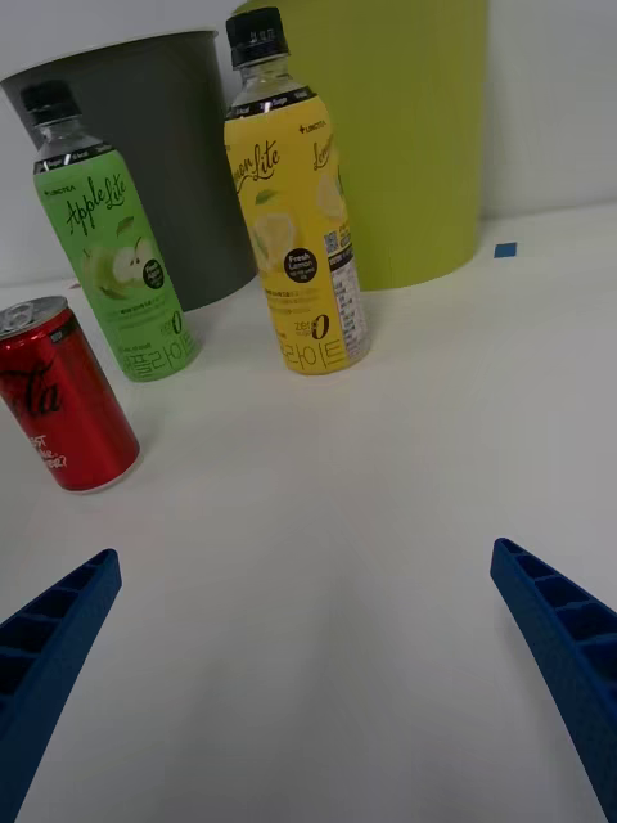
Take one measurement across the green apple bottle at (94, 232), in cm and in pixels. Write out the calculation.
True size ≈ 6.1 cm
Endpoints: (63, 246), (143, 211)
Apparent size = sqrt((143 - 63)^2 + (246 - 211)^2) = 87 px
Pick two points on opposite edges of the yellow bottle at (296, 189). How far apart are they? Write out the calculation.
True size ≈ 6.1 cm
Endpoints: (240, 204), (340, 179)
Apparent size = sqrt((340 - 240)^2 + (204 - 179)^2) = 103 px
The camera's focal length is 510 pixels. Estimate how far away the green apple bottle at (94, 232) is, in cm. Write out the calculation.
Distance from the camera = focal length * true size / apparent size = 510 * 6.1 / 87 = 35.8 cm
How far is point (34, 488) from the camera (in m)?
0.314
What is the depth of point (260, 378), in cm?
36.9
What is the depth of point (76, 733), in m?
0.179
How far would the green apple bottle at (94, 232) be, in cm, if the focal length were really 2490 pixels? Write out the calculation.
Distance from the camera = focal length * true size / apparent size = 2490 * 6.1 / 87 = 174.6 cm
